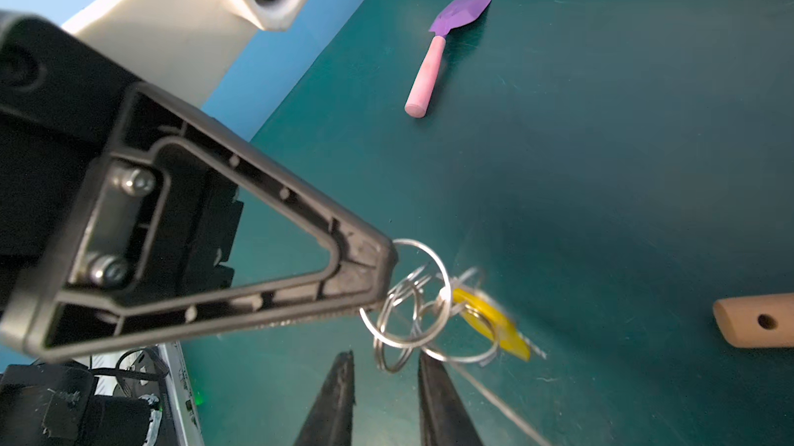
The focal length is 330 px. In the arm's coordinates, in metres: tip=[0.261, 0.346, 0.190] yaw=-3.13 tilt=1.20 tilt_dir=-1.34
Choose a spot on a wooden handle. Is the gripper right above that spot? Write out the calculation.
Wooden handle: at (770, 314)
Spot straight below the gripper: (513, 419)
Offset right in the picture ≈ 0.139 m
Offset up in the picture ≈ 0.032 m
Picture right, in the arm's axes = (cos(yaw), sin(yaw)) = (cos(-3.13), sin(-3.13)) = (-1.000, -0.012)
Picture up, in the arm's axes = (-sin(yaw), cos(yaw)) = (0.012, -1.000)
Move = offset right × picture right + offset up × picture up = 0.139 × (-1.000, -0.012) + 0.032 × (0.012, -1.000) = (-0.139, -0.034) m
New position = tip + move = (0.261, 0.346) + (-0.139, -0.034) = (0.122, 0.312) m
Length of the move = √((-0.139)² + (-0.034)²) = 0.143 m
Lined up (within 0.02 m)? 0.143 ≥ 0.02, so no
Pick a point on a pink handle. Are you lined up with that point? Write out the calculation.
Pink handle: at (417, 103)
Spot straight below the gripper: (513, 419)
Offset right in the picture ≈ -0.032 m
Offset up in the picture ≈ 0.281 m
Picture right, in the arm's axes = (cos(yaw), sin(yaw)) = (cos(-3.13), sin(-3.13)) = (-1.000, -0.012)
Picture up, in the arm's axes = (-sin(yaw), cos(yaw)) = (0.012, -1.000)
Move = offset right × picture right + offset up × picture up = -0.032 × (-1.000, -0.012) + 0.281 × (0.012, -1.000) = (0.035, -0.281) m
New position = tip + move = (0.261, 0.346) + (0.035, -0.281) = (0.296, 0.065) m
Length of the move = √(0.035² + (-0.281)²) = 0.283 m
Lined up (within 0.02 m)? 0.283 ≥ 0.02, so no
